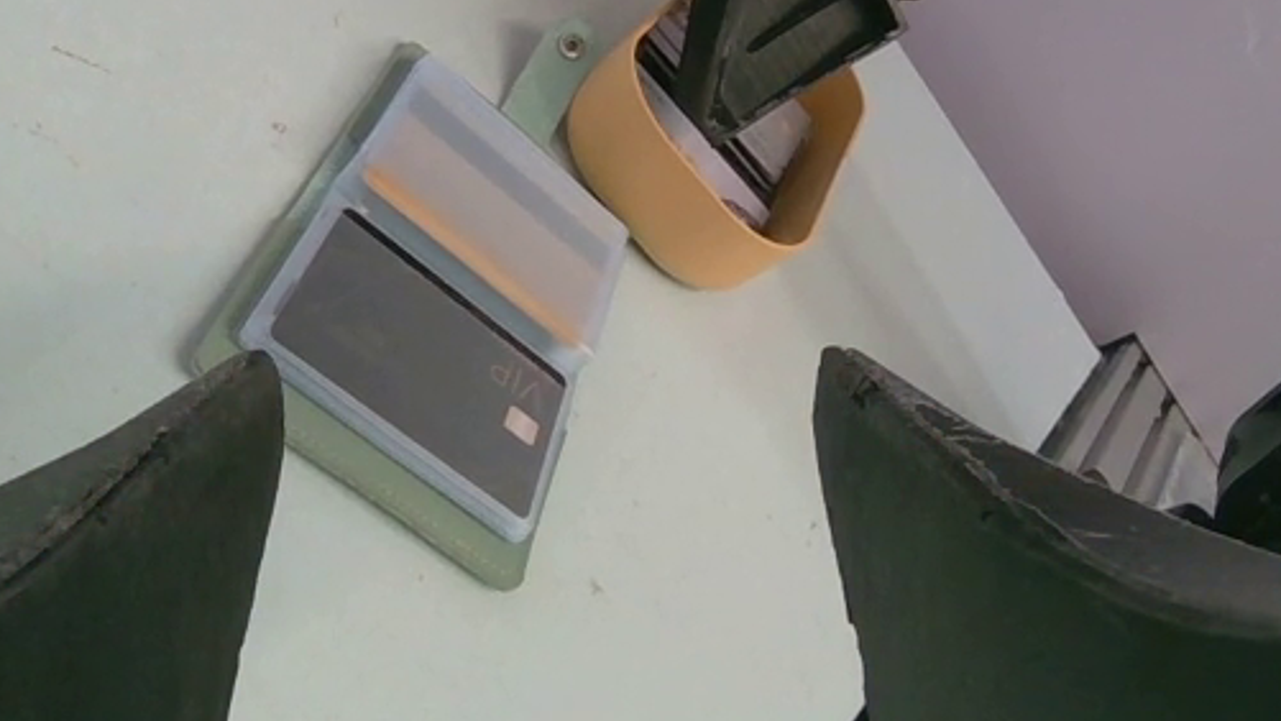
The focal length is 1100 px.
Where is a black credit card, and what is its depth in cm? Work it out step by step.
Pixel: (374, 323)
Endpoints: (303, 270), (548, 447)
Apparent size = sqrt((548 - 303)**2 + (447 - 270)**2) = 302 px
True size ~ 8.5 cm
Distance from the camera = focal length * true size / apparent size = 1100 * 8.5 / 302 = 31.0 cm
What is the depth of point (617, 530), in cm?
33.3
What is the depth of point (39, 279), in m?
0.249
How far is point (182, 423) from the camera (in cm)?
11.4
